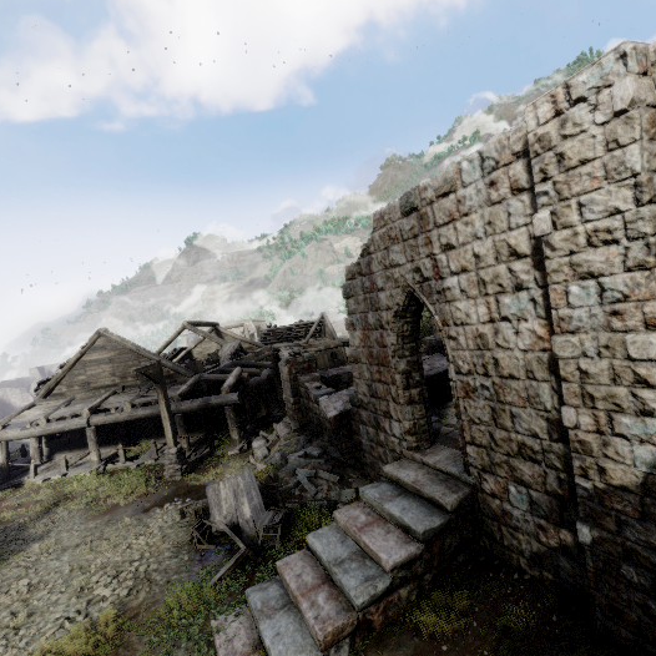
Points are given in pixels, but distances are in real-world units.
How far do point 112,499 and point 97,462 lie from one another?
476 centimetres

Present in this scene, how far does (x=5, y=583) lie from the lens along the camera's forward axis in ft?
35.6

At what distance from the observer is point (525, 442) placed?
6.44 m

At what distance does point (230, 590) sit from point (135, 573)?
10.2ft

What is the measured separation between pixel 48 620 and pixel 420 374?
32.6 feet

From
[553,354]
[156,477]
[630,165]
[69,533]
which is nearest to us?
[630,165]

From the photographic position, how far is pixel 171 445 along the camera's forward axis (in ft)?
53.6

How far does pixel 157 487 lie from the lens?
51.8 ft

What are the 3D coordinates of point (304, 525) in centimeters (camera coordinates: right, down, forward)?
(-59, 534, 1069)

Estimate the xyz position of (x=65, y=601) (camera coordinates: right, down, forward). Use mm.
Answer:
(-6084, 6394, 9544)

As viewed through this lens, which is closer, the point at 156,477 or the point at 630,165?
the point at 630,165

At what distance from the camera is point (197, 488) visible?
1490 cm

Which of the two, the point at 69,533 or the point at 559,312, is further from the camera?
the point at 69,533

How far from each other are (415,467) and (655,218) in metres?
6.95

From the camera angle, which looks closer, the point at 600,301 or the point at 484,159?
the point at 600,301

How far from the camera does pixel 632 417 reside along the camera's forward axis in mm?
4468

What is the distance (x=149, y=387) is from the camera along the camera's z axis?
20.8 m

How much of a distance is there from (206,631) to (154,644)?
94cm

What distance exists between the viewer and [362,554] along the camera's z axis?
7.73m

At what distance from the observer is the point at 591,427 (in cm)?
496

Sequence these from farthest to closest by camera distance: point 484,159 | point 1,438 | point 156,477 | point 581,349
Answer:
1. point 1,438
2. point 156,477
3. point 484,159
4. point 581,349

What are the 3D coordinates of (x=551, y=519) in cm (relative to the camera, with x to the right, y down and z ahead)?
(364, 311, 621)

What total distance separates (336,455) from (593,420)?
30.2 ft
